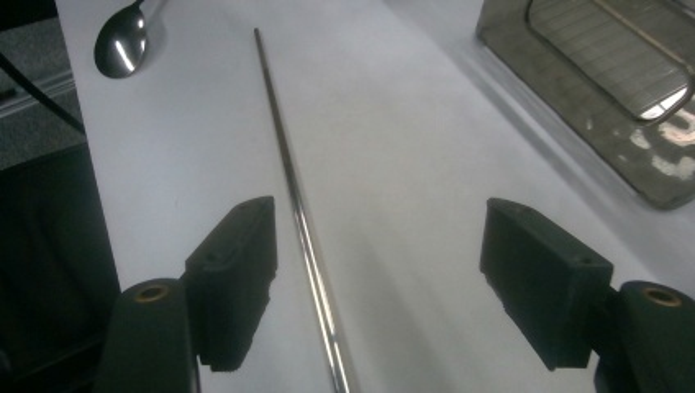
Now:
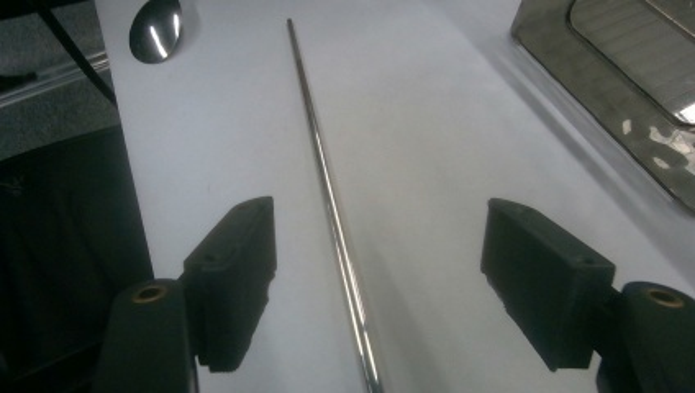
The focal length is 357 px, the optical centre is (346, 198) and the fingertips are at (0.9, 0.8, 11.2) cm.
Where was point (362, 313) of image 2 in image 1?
[332, 323]
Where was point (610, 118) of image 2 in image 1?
[574, 116]
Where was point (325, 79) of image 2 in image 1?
[293, 87]
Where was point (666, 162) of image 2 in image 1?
[628, 158]
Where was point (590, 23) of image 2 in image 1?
[549, 23]
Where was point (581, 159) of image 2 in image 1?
[547, 157]
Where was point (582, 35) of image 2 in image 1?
[542, 35]
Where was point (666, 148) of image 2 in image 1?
[627, 143]
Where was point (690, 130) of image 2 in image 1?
[647, 125]
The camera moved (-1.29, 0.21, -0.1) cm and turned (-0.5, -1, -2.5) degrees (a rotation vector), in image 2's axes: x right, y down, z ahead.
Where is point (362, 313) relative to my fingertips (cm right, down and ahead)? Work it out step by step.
In image 1: (332, 323)
Lens distortion: small
Corrected for the turn = (332, 323) rotated by (0.5, 1, 2.5) degrees = (333, 319)
Disparity in x = 333 - 362 = -29 px
Pixels from centre = 333 - 346 = -13 px
Depth = (focal length × move right - pixels from centre × move ahead) / disparity = (357 × (-1.29) - (-13) × (-0.1)) / (-29) = (-460.53 - 1.3) / (-29) = -461.83 / (-29) = 15.9 cm
Right of the camera = (x - centre x) × depth / focal length = (362 - 346) × 15.9 / 357 = 0.7 cm
Down from the camera = (y - centre y) × depth / focal length = (313 - 198) × 15.9 / 357 = 5.1 cm
From the fingertips = (right, down, depth) - fingertips = (0.7, 5.1, 15.9) - (0.9, 0.8, 11.2) = (-0.2, 4.3, 4.7) cm
Between the fingers? no
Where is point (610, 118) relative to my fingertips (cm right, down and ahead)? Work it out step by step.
In image 1: (574, 116)
Lens distortion: small
Corrected for the turn = (574, 116) rotated by (0.5, 1, 2.5) degrees = (587, 122)
Disparity in x = 587 - 610 = -23 px
Pixels from centre = 587 - 346 = 241 px
Depth = (focal length × move right - pixels from centre × move ahead) / disparity = (357 × (-1.29) - 241 × (-0.1)) / (-23) = (-460.53 - (-24.1)) / (-23) = -436.43 / (-23) = 19.0 cm
Right of the camera ≈ 14.2 cm
Down from the camera ≈ -4.3 cm
From the fingertips = (right, down, depth) - fingertips = (14.2, -4.3, 19.0) - (0.9, 0.8, 11.2) = (13.3, -5.1, 7.8) cm
Between the fingers? no
